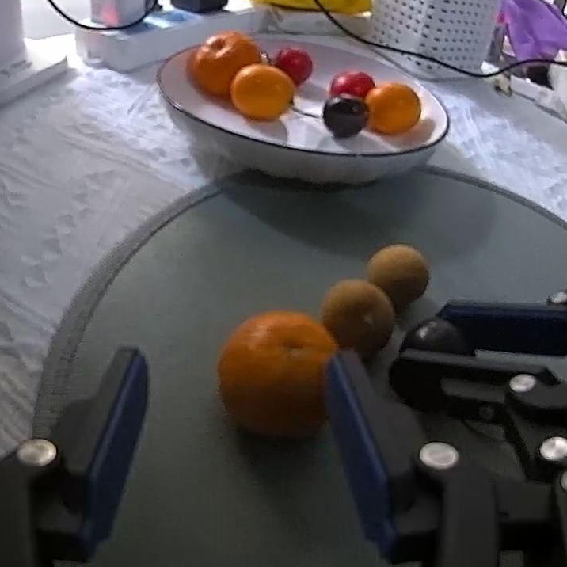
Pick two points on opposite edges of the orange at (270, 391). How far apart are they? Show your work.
Physical size ≈ 3.8 cm
Opposite edges: (262, 435), (286, 310)
Apparent size = √((286 - 262)² + (435 - 310)²) = 127 px
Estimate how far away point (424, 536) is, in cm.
6.3
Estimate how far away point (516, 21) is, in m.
0.436
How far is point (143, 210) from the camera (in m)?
0.227
